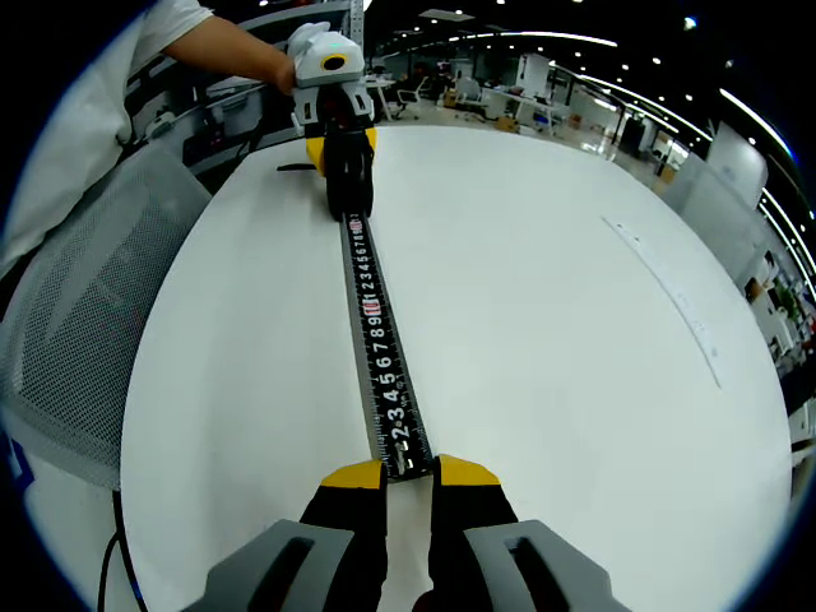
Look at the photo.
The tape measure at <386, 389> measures 25 mm across.
